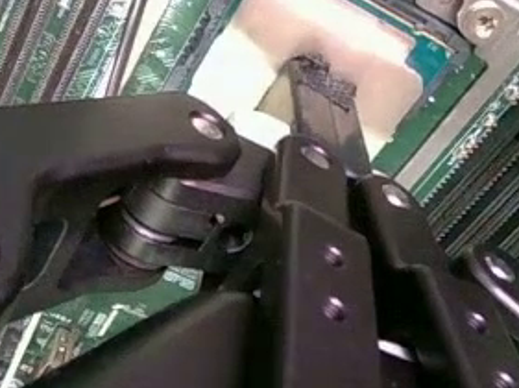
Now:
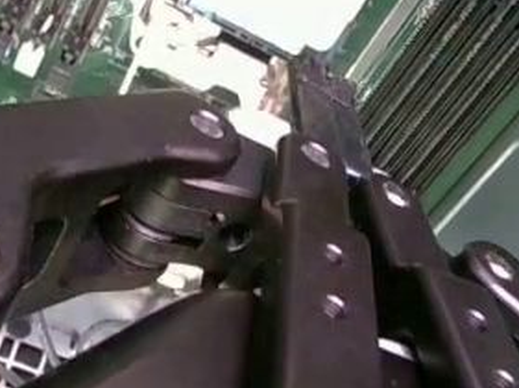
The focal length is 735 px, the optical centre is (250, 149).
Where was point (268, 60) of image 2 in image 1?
hidden
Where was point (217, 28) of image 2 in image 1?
hidden
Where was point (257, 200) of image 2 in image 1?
on the gripper
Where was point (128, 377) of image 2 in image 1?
on the gripper
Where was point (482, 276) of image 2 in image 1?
on the gripper
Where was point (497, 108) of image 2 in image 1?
out of view
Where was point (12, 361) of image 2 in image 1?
out of view
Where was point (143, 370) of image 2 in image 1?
on the gripper
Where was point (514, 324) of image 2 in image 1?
on the gripper
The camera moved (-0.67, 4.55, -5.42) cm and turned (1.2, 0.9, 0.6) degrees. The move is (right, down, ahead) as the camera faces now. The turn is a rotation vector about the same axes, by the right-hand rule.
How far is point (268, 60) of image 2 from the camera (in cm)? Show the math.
In image 1: hidden, so can't triangulate
Estimated depth: about 22.8 cm
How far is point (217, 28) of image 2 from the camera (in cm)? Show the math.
In image 1: hidden, so can't triangulate
Estimated depth: about 22.2 cm
